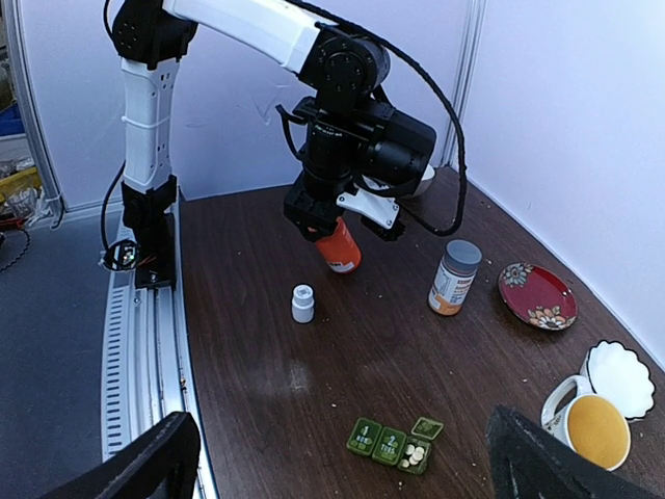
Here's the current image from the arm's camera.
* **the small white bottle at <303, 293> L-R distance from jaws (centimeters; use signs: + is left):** 4.7
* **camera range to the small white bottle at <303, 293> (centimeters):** 46.6
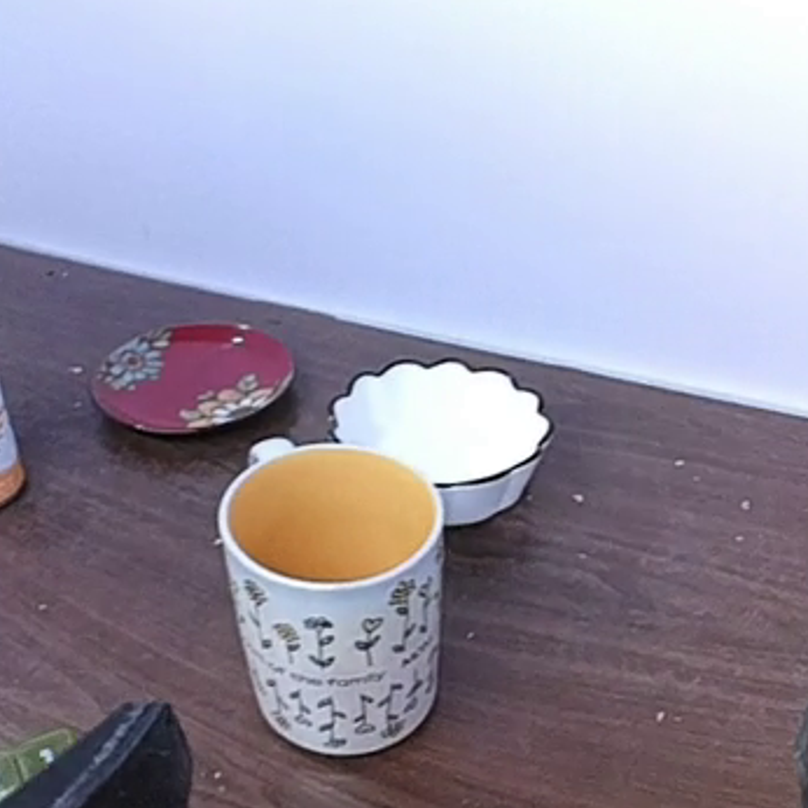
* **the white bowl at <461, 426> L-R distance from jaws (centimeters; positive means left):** 1.6
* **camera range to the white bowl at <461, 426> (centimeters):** 53.4
